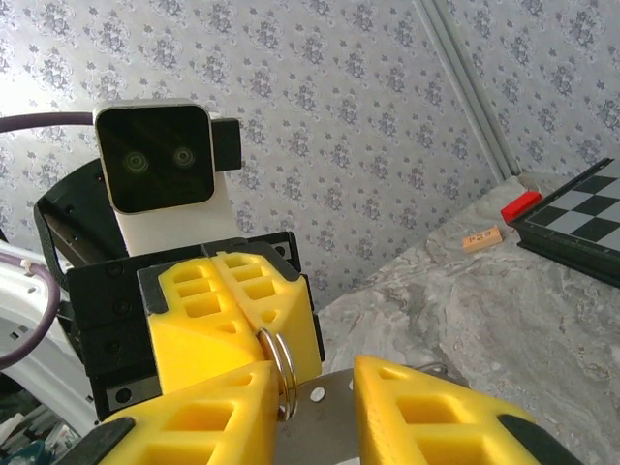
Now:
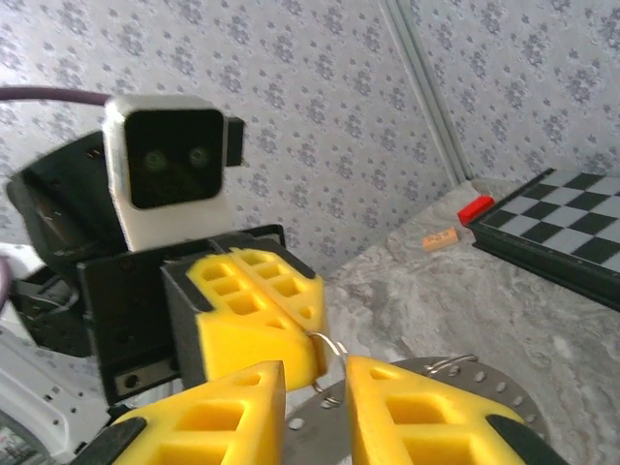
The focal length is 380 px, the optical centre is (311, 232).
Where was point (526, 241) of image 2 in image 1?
[578, 240]
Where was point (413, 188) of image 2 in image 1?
[453, 186]
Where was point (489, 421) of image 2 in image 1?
on the gripper
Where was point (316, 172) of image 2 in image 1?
[350, 174]
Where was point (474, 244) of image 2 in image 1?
[519, 244]
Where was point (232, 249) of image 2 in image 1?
[218, 253]
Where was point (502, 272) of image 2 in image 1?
[550, 274]
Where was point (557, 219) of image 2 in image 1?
[614, 214]
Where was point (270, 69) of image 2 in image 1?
[300, 71]
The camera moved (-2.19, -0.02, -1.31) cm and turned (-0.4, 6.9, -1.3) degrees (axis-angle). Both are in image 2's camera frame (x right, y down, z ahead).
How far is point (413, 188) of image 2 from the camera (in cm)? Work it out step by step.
Match in image 1: (453, 186)
Lens distortion: small
With the camera's turn undone = (453, 186) rotated by (0.4, -6.9, 1.3) degrees = (404, 188)
Shift in x = 404 - 413 = -9 px, too small to triangulate
Depth by eye ≈ 86.7 cm
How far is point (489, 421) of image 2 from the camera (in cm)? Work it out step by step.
Match in image 1: it moves with the camera, so can't triangulate
Depth by eye ≈ 6.1 cm
